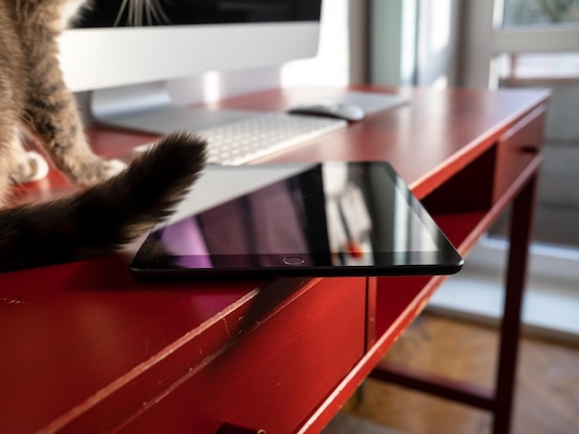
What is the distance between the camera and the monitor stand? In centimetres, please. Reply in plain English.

Along the camera's viewing axis, the monitor stand is 103.7 cm out.

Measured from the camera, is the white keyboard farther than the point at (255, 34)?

No.

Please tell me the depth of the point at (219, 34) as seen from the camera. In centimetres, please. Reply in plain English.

The camera is separated from the point at (219, 34) by 96.7 cm.

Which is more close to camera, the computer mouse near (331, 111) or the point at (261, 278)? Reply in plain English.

Between the computer mouse near (331, 111) and the point at (261, 278), the one more in the foreground is the point at (261, 278).

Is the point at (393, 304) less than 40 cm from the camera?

No.

